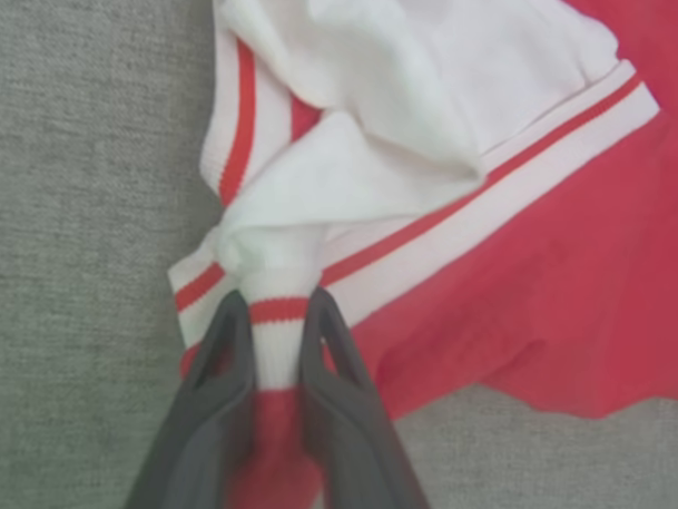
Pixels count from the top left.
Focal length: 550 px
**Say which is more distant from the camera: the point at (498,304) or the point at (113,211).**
point at (498,304)

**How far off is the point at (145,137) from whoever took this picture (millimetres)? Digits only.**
125

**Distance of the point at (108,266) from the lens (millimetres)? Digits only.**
119

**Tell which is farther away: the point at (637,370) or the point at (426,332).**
point at (637,370)

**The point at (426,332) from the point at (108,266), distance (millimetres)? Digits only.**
76

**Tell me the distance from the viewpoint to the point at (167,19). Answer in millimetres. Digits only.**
130

